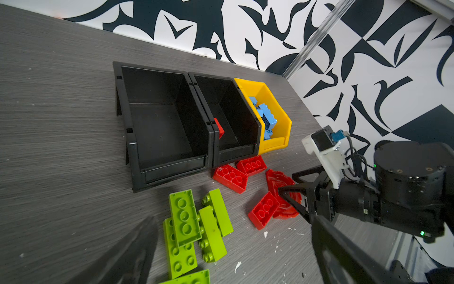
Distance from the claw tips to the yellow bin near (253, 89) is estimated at 407 millimeters.
